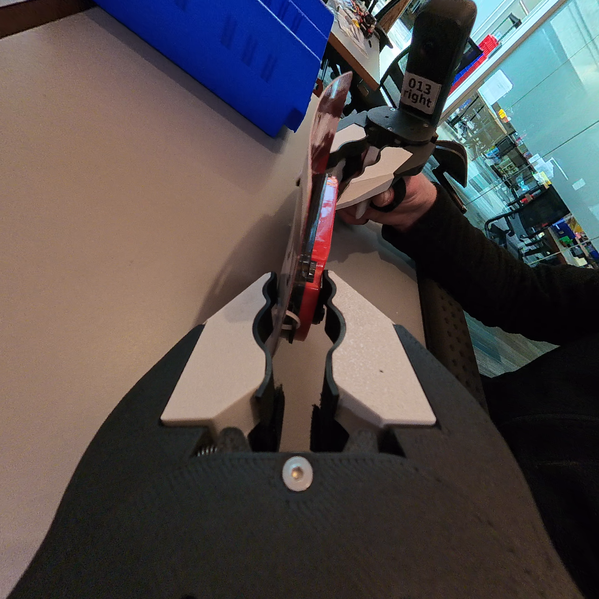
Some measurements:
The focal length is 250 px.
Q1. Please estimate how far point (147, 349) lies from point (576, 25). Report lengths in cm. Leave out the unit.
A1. 425.4

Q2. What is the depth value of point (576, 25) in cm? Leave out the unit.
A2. 230.8

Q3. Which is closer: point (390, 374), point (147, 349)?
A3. point (390, 374)

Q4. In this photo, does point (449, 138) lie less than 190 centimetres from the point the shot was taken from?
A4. No

